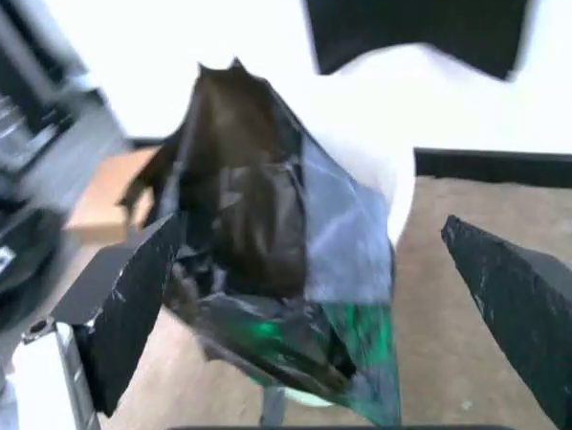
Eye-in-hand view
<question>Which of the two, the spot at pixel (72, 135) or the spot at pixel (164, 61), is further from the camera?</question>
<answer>the spot at pixel (72, 135)</answer>
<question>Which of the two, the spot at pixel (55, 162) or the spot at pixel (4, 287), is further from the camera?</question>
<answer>the spot at pixel (55, 162)</answer>
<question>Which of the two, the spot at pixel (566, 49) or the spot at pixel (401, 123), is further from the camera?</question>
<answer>the spot at pixel (401, 123)</answer>
